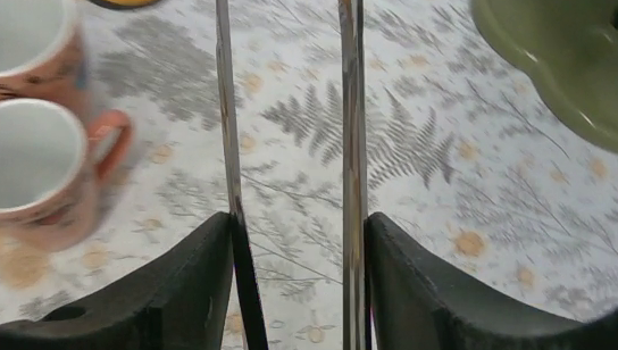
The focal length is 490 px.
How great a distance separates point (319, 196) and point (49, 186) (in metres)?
0.184

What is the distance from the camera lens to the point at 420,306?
0.082 meters

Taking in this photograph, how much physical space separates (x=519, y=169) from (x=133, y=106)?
1.019ft

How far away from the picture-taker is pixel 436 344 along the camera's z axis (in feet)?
0.238

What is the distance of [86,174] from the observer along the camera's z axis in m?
0.265

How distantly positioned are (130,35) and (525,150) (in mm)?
343

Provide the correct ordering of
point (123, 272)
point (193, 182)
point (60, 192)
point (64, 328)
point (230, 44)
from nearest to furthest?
1. point (64, 328)
2. point (60, 192)
3. point (123, 272)
4. point (193, 182)
5. point (230, 44)

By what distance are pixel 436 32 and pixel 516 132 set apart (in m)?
0.121

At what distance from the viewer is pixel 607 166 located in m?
0.416

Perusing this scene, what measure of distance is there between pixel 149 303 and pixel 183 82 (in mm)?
333

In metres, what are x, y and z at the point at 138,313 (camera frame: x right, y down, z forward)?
(-0.026, 0.021, 0.075)

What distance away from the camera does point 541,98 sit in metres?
0.442

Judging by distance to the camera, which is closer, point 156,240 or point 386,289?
point 386,289

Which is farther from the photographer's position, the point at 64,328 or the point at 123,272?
the point at 123,272

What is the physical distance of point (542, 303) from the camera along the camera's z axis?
349mm

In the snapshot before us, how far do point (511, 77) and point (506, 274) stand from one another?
190mm

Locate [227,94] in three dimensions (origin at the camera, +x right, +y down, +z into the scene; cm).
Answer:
(-6.4, -6.3, 38.1)

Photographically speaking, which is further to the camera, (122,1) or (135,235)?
(122,1)

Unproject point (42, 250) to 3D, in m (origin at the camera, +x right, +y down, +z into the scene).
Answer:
(-0.167, 0.047, 0.304)

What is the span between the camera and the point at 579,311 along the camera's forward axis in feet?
1.148

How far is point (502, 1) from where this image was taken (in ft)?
1.566

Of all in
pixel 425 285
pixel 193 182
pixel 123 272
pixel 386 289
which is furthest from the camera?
pixel 193 182

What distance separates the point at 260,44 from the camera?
0.420 metres
